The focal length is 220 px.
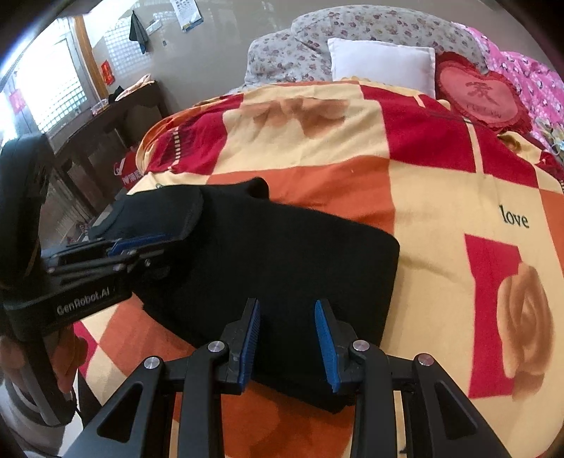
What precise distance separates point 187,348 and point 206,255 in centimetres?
8.1

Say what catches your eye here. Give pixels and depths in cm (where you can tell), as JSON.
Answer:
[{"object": "pants", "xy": [300, 254], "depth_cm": 14.7}, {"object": "dark table", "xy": [116, 113]}]

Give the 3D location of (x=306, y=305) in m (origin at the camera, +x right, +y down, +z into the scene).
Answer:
(0.014, 0.034, 0.131)

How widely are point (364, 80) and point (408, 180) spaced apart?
1.807 feet

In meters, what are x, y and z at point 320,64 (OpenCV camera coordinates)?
(0.147, -0.730, 0.613)

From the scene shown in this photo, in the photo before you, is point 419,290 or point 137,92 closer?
point 419,290

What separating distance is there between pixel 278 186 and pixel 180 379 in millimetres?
229

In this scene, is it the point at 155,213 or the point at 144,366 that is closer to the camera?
the point at 144,366

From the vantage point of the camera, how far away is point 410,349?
123 mm

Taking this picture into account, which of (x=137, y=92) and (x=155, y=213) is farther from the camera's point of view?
(x=137, y=92)

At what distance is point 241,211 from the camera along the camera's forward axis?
169 millimetres

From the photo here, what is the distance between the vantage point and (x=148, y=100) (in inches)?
44.96

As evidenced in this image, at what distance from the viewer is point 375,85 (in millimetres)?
346

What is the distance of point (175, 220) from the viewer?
19.6 cm

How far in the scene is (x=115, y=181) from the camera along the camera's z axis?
4.537ft

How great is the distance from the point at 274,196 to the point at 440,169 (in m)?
0.212

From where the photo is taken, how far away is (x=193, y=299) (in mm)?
151

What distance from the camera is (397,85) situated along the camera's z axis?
1.563ft
